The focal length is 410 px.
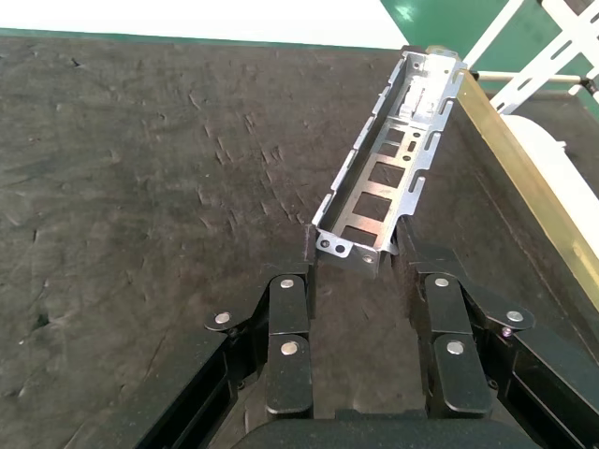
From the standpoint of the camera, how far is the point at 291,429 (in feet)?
0.226

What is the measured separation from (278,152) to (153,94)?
0.238 feet

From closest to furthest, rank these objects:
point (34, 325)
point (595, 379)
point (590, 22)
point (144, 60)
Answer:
1. point (595, 379)
2. point (34, 325)
3. point (144, 60)
4. point (590, 22)

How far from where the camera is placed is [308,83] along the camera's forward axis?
27.3cm

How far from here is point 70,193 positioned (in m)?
0.187

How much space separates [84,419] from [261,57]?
220 millimetres

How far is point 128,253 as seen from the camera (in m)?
0.184

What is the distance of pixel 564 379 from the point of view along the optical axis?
0.264ft

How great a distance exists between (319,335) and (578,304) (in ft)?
0.625

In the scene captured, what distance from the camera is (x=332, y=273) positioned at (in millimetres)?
211

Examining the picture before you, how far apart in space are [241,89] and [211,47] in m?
0.034

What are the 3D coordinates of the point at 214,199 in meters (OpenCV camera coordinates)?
(-0.042, -0.013, 0.210)

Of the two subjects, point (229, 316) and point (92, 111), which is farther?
point (92, 111)

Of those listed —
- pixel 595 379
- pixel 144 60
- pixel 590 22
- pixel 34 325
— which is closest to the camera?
pixel 595 379

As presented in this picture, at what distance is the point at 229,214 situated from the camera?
0.210 meters

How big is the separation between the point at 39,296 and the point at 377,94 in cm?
23.8

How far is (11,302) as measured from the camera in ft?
0.530

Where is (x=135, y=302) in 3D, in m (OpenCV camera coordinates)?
(-0.068, 0.033, 0.176)

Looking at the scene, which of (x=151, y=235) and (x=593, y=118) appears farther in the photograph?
(x=593, y=118)

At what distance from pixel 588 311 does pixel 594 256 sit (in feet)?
0.165

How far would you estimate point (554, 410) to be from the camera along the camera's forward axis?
0.084 m

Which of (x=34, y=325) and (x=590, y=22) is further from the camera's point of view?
(x=590, y=22)

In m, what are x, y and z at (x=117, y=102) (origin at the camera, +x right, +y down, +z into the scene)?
(-0.092, -0.062, 0.215)
